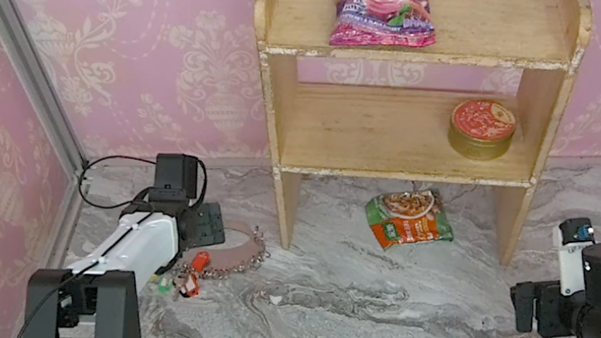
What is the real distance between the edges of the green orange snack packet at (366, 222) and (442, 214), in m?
0.139
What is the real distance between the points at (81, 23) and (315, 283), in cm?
59.2
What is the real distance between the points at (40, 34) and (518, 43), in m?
0.798
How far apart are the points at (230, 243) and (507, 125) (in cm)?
51.8
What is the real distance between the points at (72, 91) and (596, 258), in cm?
96.3
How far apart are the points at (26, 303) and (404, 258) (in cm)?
66.4
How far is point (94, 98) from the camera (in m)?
1.159
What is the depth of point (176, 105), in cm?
117.3
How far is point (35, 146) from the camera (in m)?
1.136
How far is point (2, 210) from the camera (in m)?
1.028
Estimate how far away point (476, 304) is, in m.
1.020
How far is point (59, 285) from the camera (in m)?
0.576
